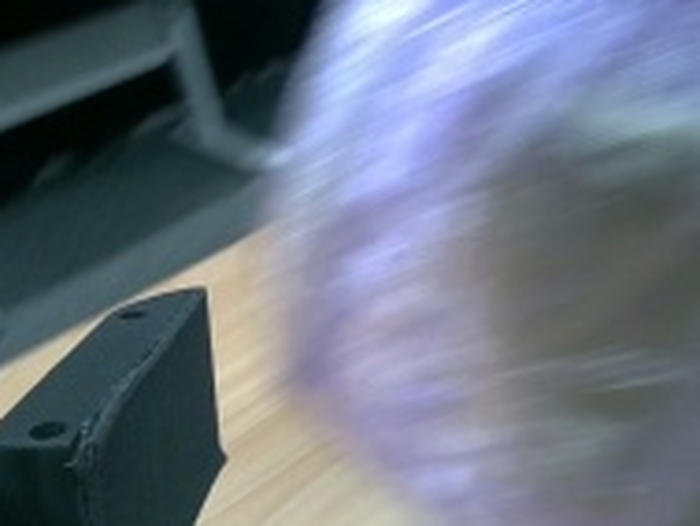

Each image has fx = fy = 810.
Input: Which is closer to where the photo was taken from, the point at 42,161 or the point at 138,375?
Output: the point at 138,375
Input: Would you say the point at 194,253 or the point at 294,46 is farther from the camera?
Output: the point at 294,46
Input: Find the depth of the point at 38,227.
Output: 194 cm
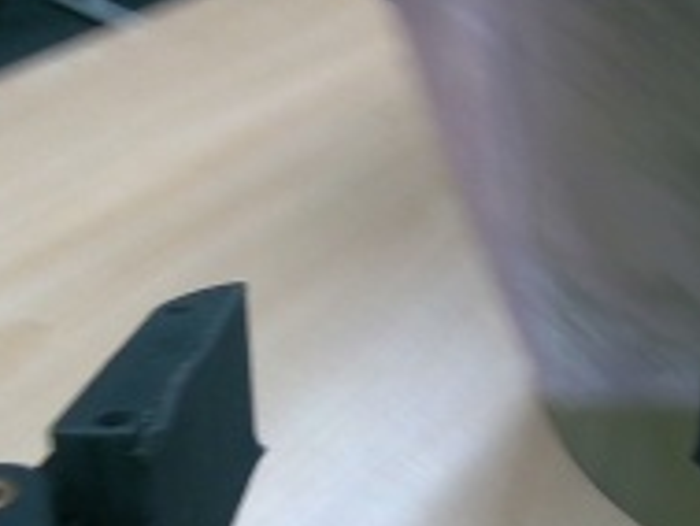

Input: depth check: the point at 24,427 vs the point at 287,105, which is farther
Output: the point at 287,105
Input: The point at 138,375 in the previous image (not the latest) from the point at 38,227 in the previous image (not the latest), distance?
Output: 198 cm
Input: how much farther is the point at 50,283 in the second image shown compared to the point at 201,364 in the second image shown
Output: 22 cm
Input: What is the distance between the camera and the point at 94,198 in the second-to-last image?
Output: 203 cm
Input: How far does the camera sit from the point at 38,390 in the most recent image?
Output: 26 cm
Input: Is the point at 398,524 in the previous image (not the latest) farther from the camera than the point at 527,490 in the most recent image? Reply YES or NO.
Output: YES
